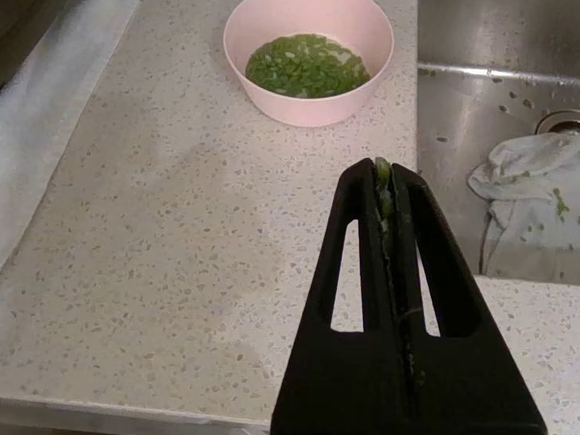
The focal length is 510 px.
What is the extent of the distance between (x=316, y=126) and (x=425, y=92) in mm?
320

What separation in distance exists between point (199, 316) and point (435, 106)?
0.434 m

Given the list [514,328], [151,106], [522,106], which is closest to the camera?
[514,328]

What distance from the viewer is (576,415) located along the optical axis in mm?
254

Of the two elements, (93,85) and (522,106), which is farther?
(522,106)

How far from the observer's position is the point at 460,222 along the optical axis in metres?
0.541

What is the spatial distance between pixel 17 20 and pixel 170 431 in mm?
260

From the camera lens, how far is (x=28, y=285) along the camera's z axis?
12.54 inches

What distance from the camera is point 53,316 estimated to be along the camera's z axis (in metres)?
0.308

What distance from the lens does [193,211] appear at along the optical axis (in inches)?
13.18

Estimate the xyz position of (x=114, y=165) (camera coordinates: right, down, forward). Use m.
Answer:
(-0.118, -0.036, 0.356)

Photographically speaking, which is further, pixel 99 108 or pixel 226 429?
pixel 99 108

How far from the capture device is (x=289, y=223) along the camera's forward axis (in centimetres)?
32.7

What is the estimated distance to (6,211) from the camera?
336 millimetres

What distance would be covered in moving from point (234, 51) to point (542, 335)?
272 millimetres

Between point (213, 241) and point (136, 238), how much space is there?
1.92 inches

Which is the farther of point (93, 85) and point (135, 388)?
point (93, 85)

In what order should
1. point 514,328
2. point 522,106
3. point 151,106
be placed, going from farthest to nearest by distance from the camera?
point 522,106 → point 151,106 → point 514,328

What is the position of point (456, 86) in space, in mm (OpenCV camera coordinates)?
(212, -166, 623)

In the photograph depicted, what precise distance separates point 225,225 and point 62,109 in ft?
0.505

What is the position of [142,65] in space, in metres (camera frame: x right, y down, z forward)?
(-0.113, -0.118, 0.398)

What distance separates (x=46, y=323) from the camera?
12.06 inches

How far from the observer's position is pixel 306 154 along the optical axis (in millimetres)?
351
